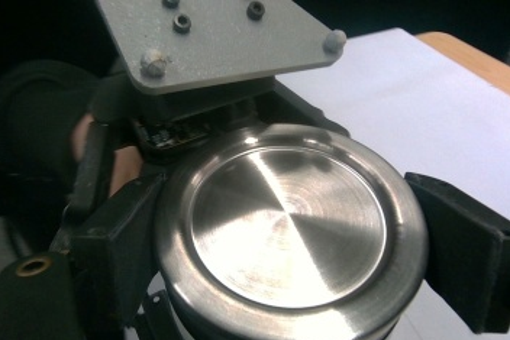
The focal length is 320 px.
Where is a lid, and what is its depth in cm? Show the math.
Position in the image: (290, 232)
Edges: (156, 232), (424, 236)
Size in pixels = sqrt((424 - 156)^2 + (236 - 232)^2) = 268 px
Physical size ≈ 6.1 cm
Depth = focal length * physical size / size in pixels = 320 * 6.1 / 268 = 7.3 cm
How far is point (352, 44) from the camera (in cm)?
52.2
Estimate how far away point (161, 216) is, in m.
0.075
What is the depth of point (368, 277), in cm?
6.6
